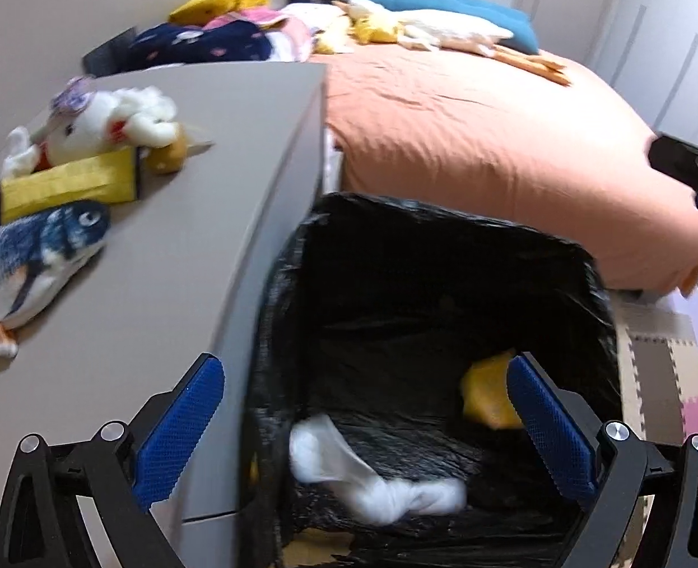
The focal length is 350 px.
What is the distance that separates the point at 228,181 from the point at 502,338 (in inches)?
15.90

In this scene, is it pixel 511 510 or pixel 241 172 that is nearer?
pixel 241 172

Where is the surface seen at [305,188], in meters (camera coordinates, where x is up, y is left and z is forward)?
(0.117, 0.054, 0.408)

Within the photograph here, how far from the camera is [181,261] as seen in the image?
203mm

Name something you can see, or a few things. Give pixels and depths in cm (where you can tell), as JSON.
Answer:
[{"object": "black bag", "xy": [422, 259], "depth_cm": 37.4}, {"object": "blue fish plush", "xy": [29, 259]}, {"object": "white bunny plush", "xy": [108, 124], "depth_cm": 21.3}]

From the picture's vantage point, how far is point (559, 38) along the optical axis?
199.8 centimetres

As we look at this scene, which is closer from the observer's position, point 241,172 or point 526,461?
point 241,172

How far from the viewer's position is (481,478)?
1.217 feet

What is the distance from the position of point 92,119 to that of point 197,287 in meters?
0.185

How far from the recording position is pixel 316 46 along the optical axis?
1.055 metres

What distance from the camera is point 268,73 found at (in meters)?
0.362

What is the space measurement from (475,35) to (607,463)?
1664mm

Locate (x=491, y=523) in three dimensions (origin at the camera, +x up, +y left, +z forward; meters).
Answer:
(-0.303, -0.173, 0.328)

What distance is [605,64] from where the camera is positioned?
1.894 meters

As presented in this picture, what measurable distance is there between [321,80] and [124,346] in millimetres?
360

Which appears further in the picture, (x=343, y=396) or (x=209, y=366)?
(x=343, y=396)

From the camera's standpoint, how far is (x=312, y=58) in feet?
3.387

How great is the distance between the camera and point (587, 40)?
191.5cm
